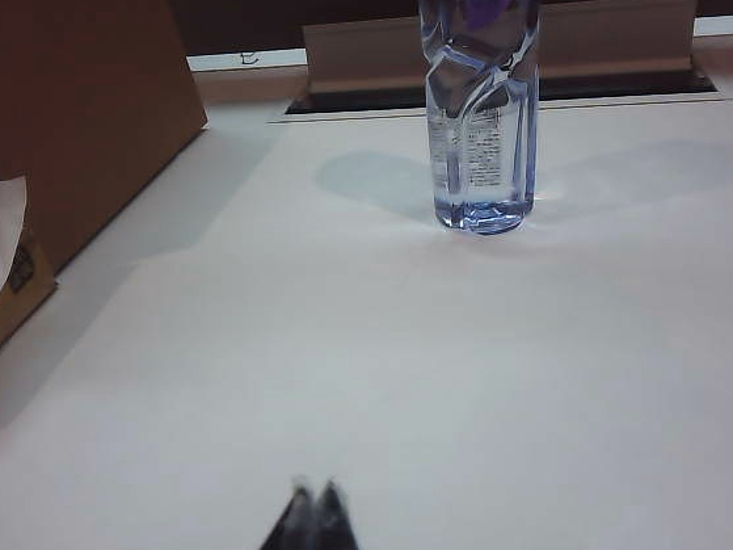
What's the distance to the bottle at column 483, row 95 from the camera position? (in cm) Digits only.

31.5

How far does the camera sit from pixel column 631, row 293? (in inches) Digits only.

11.9

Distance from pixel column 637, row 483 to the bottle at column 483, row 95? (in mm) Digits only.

200

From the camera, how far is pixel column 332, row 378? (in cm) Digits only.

28.4

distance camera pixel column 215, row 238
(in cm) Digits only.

40.0

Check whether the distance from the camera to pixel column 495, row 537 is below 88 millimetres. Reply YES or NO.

NO

